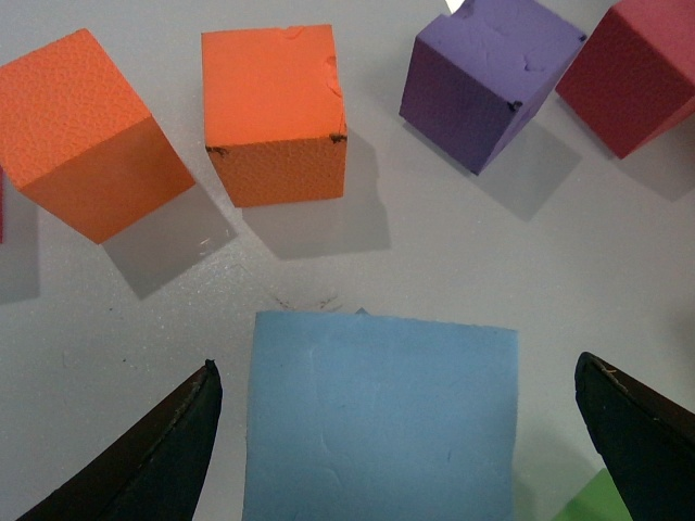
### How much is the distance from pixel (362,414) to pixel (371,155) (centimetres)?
18.5cm

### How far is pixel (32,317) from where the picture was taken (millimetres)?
213mm from the camera.

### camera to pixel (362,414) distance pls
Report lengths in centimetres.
Somewhere near 8.9cm.

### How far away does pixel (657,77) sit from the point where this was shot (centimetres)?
Roughly 20.7cm from the viewpoint.

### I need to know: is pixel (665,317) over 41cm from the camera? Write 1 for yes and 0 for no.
0

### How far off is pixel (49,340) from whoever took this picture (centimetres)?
It's 21.0cm away.

